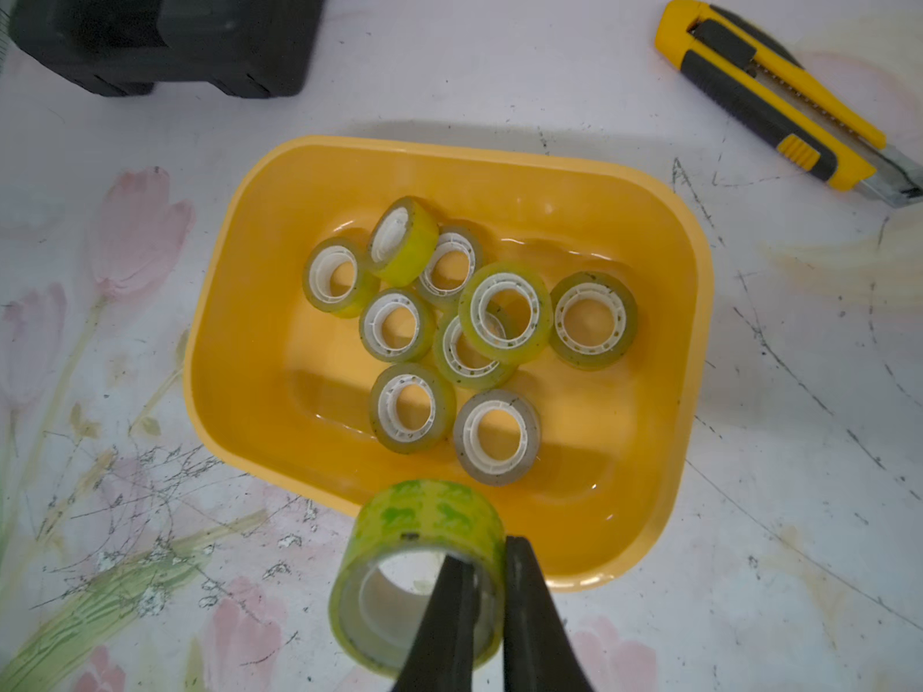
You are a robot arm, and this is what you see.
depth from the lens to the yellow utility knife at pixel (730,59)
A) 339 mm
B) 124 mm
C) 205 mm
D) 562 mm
C
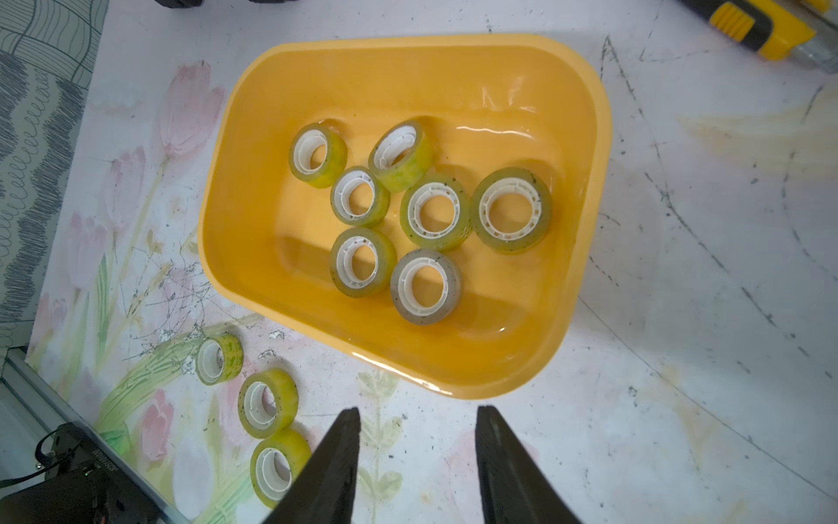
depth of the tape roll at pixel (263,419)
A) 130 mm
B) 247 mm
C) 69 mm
B
